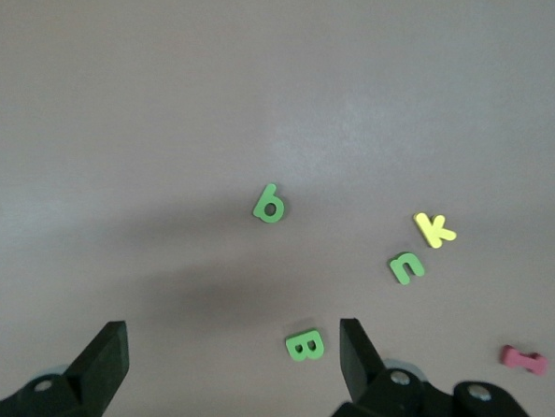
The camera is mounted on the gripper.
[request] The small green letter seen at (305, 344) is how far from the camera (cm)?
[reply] 32 cm
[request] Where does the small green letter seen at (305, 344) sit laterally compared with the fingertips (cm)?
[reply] 5 cm to the right
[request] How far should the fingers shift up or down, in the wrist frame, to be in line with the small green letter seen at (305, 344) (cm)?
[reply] 9 cm down
